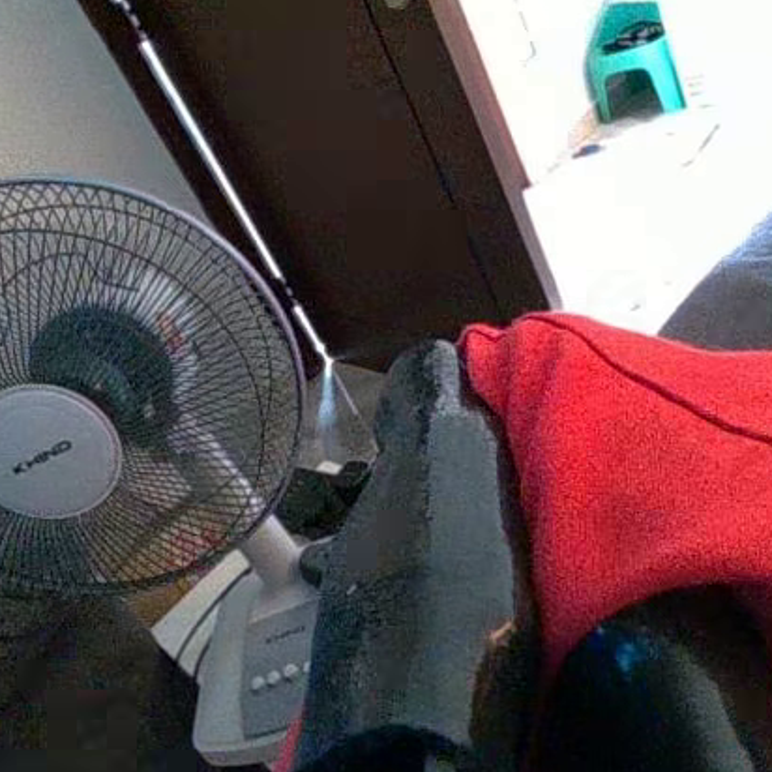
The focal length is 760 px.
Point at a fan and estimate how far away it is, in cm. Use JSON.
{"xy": [66, 373], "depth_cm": 56.3}
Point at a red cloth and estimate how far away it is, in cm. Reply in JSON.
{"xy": [679, 467], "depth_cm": 6.0}
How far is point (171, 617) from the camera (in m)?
0.97
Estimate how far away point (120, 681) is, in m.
0.90
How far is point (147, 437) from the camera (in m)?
0.56
